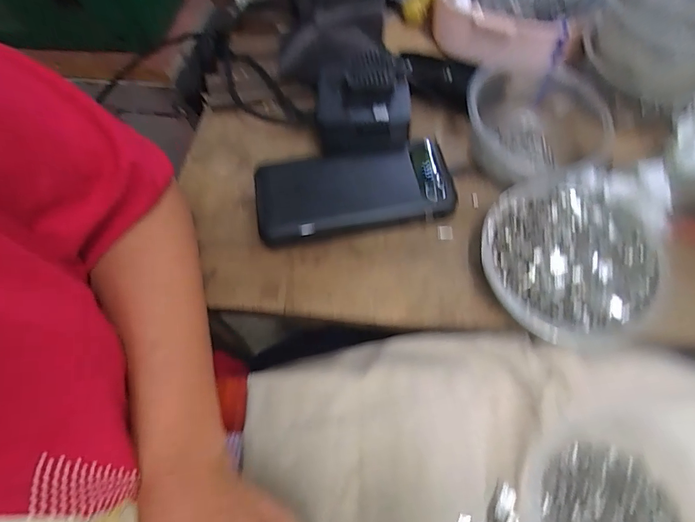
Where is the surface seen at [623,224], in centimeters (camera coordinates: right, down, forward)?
(19.9, -2.7, 28.9)

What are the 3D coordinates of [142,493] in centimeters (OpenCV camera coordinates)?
(-10.4, 11.8, 20.9)

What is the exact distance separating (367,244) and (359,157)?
0.073 metres

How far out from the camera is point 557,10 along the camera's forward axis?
368 mm

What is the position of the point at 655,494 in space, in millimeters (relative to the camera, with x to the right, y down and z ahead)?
(198, 150, 257)

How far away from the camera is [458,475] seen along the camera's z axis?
0.266 meters

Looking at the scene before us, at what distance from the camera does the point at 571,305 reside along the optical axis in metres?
0.276

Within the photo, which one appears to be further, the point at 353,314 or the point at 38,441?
the point at 353,314

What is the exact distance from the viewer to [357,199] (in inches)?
12.58

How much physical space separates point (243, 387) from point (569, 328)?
0.241 m

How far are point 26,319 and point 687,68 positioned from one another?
0.448 metres

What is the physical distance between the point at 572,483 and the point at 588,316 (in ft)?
0.357

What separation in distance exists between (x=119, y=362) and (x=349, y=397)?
0.154 metres

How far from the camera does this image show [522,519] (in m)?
0.258

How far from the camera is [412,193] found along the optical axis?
1.030 ft

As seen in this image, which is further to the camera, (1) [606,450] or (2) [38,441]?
(1) [606,450]

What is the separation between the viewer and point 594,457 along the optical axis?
0.268 meters

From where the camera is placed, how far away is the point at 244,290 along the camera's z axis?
1.017ft

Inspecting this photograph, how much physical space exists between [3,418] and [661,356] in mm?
399

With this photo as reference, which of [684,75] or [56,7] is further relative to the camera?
[56,7]

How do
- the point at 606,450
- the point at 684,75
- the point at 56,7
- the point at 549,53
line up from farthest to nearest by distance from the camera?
the point at 56,7, the point at 549,53, the point at 684,75, the point at 606,450

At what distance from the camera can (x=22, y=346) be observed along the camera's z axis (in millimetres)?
178

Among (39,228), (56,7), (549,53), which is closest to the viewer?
(39,228)
